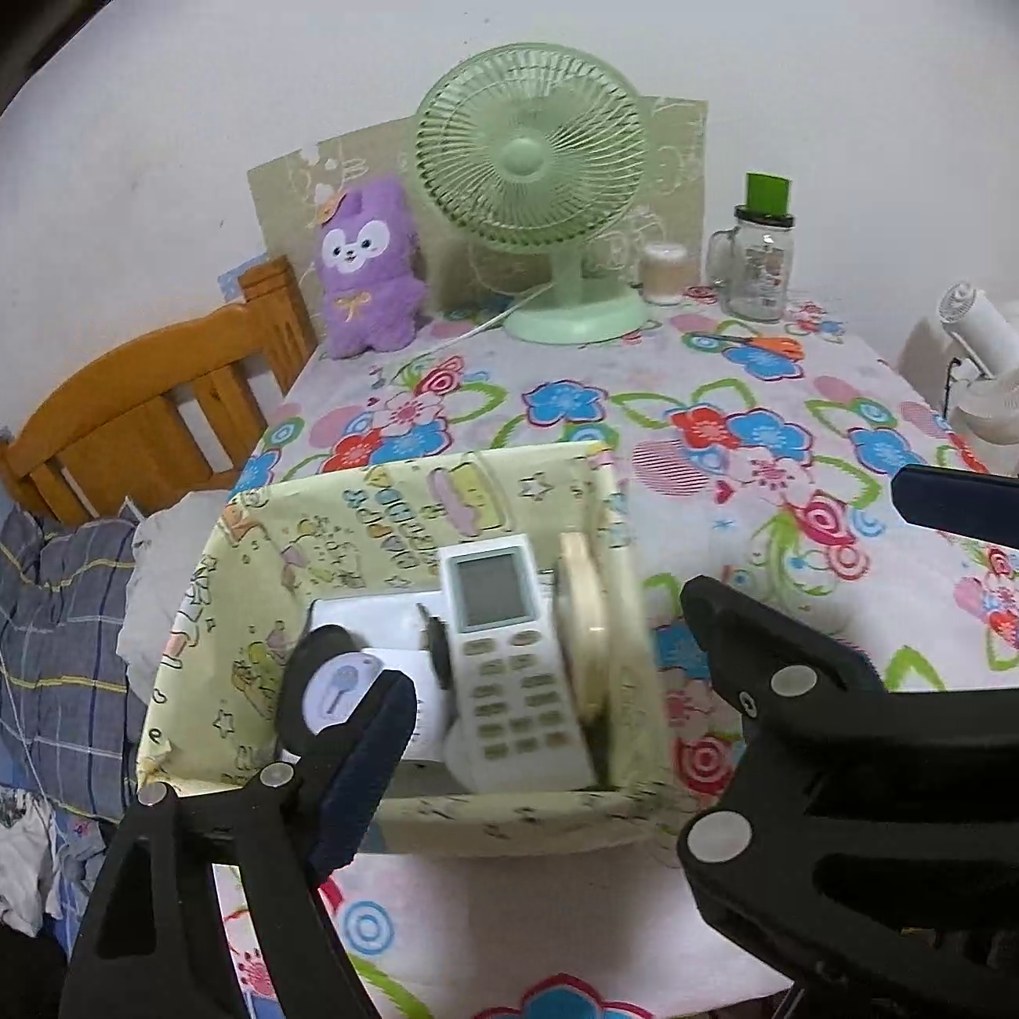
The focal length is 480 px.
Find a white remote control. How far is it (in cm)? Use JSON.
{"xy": [516, 705], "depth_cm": 17.8}
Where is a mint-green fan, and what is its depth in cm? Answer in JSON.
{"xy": [533, 135], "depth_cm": 28.1}
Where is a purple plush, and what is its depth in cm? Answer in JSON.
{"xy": [368, 242], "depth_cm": 43.2}
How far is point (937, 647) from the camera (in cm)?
22.9
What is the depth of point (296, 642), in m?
0.24
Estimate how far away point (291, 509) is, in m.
0.21
